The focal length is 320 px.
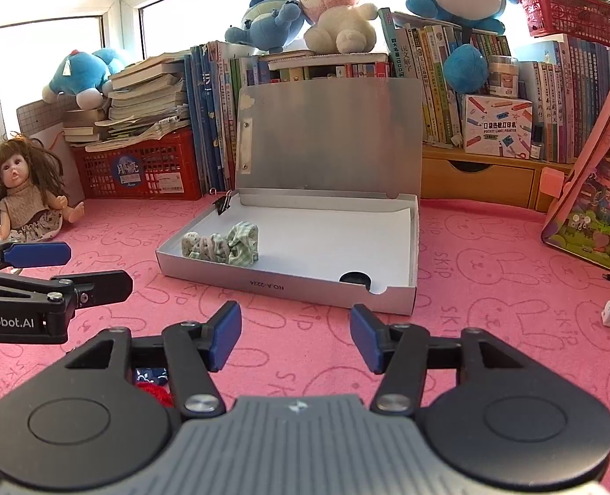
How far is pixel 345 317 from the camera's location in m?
0.305

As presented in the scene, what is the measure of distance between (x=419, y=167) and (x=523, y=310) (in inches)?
10.35

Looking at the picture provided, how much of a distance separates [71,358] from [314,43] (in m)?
0.582

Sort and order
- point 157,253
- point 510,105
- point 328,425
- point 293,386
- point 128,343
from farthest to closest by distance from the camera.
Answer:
point 510,105, point 157,253, point 293,386, point 128,343, point 328,425

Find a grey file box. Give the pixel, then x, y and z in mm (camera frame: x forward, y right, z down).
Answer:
[285, 286], at (320, -19, 38)

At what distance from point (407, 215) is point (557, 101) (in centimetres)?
33.4

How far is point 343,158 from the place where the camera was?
50.2 centimetres

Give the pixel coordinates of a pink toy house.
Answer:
(606, 197)

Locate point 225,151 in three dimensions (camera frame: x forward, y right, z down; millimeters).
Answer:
(570, -146, -176)

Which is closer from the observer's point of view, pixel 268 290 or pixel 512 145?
pixel 268 290

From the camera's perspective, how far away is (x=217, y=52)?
18.97 inches

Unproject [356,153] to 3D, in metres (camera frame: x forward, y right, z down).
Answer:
(0.492, 0.081, -0.145)

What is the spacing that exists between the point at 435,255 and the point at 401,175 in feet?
0.482

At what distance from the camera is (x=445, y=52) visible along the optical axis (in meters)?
0.441

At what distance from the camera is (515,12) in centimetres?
42.0

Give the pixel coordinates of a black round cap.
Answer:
(353, 278)

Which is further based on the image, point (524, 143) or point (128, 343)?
point (524, 143)

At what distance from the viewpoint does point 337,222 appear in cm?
47.0

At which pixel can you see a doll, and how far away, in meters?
(23, 190), 0.460 meters

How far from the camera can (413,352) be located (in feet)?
0.262

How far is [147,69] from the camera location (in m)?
0.489
